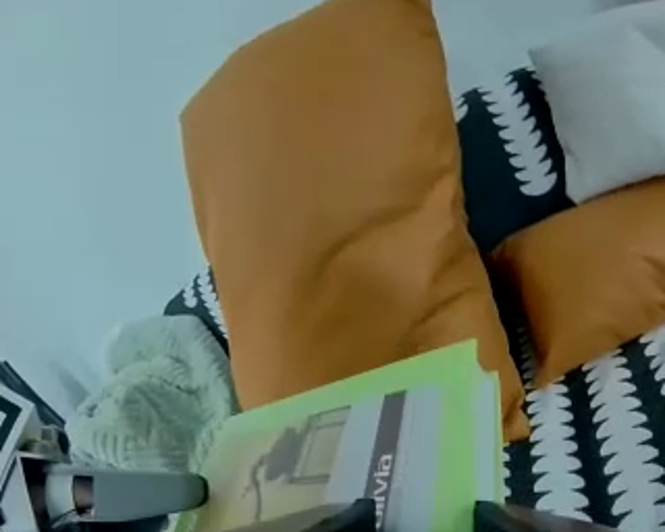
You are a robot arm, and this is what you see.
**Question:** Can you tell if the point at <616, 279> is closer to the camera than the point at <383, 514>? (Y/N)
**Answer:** N.

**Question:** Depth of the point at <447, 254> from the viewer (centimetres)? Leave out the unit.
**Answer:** 25.5

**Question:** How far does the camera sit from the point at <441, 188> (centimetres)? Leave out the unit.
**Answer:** 26.6

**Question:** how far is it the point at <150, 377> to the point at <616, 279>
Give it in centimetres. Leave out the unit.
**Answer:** 69.1

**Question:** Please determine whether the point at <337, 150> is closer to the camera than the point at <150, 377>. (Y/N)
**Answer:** Y.

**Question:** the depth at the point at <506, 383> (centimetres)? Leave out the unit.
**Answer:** 23.4

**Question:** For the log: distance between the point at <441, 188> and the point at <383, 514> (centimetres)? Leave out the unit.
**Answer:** 24.9

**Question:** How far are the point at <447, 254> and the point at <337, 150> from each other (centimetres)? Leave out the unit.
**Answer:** 12.8

